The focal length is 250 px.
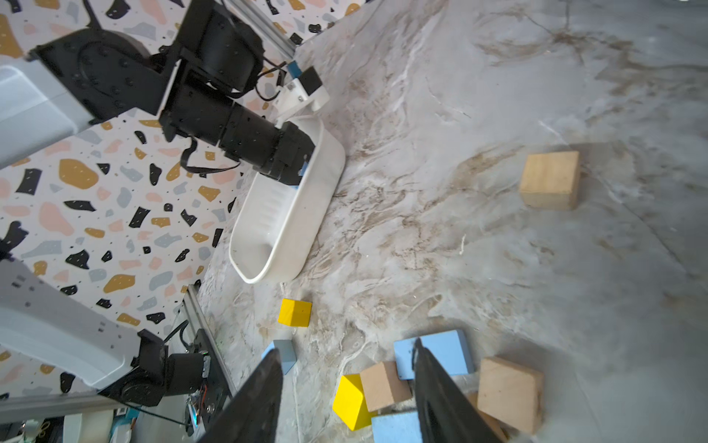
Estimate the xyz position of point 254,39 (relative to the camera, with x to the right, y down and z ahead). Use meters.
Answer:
(-0.098, -0.175, 0.259)

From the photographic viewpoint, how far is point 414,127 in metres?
0.311

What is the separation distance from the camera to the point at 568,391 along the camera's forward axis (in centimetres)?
15.5

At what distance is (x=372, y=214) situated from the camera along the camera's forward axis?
31.4 centimetres

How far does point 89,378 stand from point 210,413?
0.572ft

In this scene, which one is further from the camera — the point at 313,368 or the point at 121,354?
the point at 121,354

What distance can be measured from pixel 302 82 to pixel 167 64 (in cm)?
14.5

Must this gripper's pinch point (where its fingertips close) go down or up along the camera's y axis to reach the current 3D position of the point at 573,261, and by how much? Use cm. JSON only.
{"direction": "up", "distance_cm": 2.4}

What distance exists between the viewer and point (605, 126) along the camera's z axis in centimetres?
18.3

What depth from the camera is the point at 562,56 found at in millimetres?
218

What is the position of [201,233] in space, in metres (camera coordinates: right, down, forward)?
(-0.429, 0.039, 0.726)

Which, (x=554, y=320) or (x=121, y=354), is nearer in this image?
(x=554, y=320)

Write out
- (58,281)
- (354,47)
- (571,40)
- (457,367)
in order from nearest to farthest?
(457,367)
(571,40)
(354,47)
(58,281)

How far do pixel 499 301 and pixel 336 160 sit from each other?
0.254 meters

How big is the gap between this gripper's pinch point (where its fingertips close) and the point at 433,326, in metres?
0.153

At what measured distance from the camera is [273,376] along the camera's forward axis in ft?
0.278

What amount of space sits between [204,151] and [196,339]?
0.454m

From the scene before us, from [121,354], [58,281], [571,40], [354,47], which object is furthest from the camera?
[58,281]

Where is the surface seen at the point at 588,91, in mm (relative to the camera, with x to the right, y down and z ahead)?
(191, -94, 196)

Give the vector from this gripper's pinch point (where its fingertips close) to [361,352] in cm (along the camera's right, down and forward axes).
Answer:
(1.4, 8.1, 16.9)

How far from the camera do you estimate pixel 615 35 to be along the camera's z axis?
0.196m

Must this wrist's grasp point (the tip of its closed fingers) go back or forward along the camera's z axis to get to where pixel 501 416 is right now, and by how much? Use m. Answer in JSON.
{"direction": "forward", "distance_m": 0.055}

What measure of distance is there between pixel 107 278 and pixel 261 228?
472 millimetres

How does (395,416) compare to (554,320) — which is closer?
(554,320)

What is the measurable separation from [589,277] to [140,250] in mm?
846

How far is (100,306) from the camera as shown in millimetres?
613

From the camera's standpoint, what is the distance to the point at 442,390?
72mm
